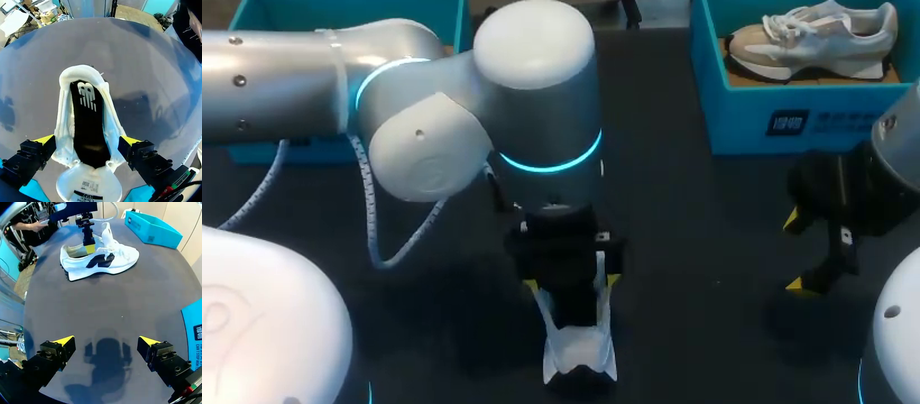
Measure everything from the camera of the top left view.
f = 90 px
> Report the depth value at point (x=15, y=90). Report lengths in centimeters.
18.8 centimeters.
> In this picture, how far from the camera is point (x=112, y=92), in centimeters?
20.6 centimeters.
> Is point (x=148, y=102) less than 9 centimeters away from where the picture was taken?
No.
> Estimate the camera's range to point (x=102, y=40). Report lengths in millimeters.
206 millimeters.
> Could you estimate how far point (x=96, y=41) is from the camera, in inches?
8.1 inches.
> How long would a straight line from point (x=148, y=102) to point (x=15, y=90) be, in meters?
0.406 meters.
